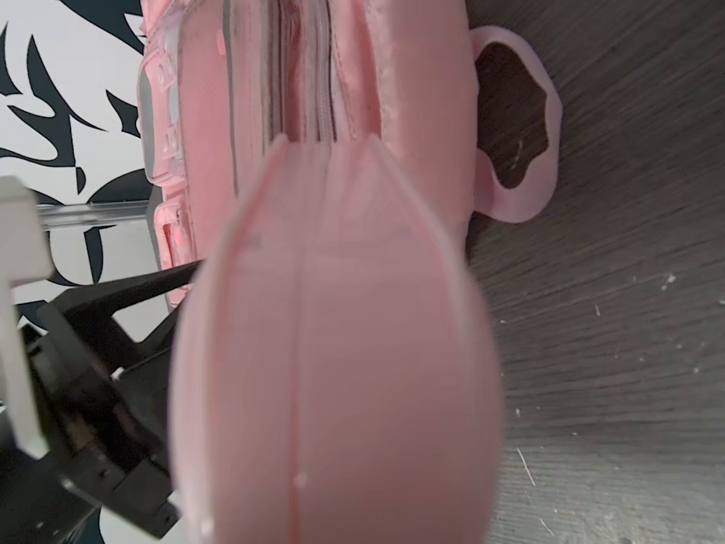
distance from camera to the surface at (226,159)? Use centimetres. A rough figure will do.
26 centimeters
Which has the lower depth value, the surface at (565,497) or the surface at (576,52)?
the surface at (576,52)
I want to know how far the surface at (504,70) is from the camera. Use centimetres. A rough figure will do.
19 centimeters
